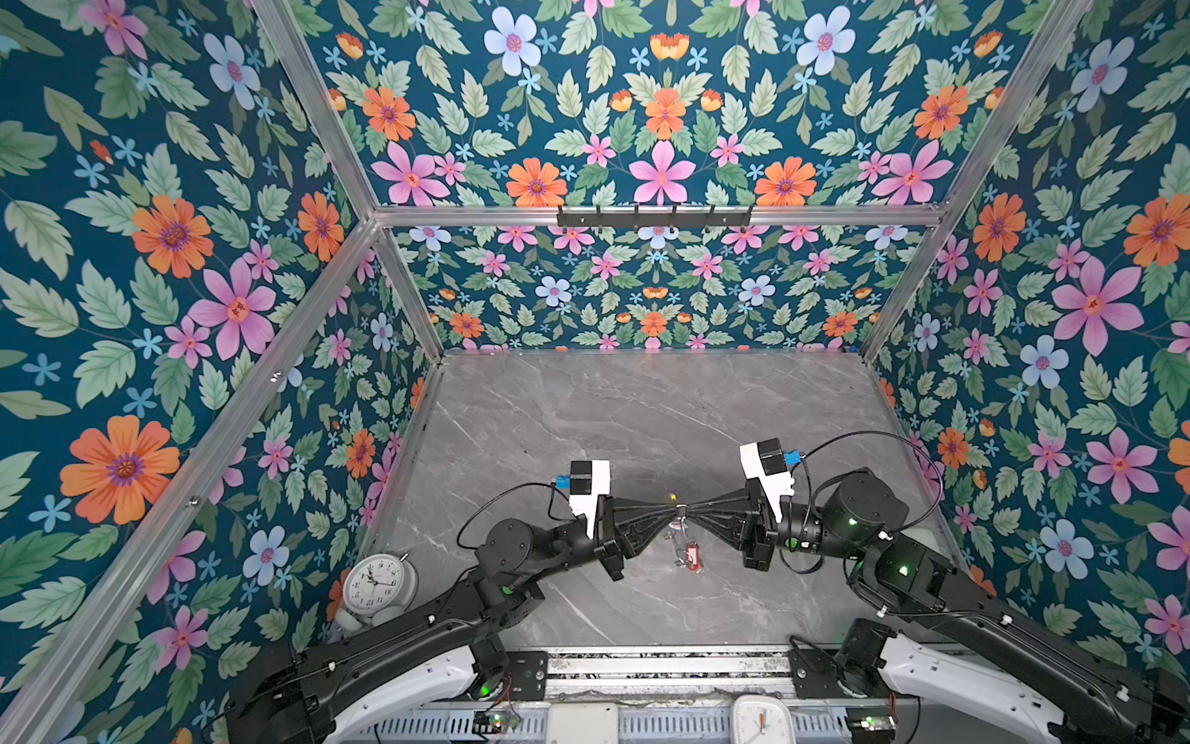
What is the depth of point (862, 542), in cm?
49.3
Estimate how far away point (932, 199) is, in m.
0.94
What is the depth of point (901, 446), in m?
1.10
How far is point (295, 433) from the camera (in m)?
0.78
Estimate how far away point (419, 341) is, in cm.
120.0
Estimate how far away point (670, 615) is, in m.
0.82
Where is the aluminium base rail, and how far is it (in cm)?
(581, 675), 76.9 cm
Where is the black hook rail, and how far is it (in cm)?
(675, 219), 93.3 cm
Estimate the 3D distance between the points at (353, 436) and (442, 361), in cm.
36.5
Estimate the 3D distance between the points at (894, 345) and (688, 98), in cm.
79.5
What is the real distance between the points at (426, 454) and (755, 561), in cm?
79.7
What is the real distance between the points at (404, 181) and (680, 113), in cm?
55.3
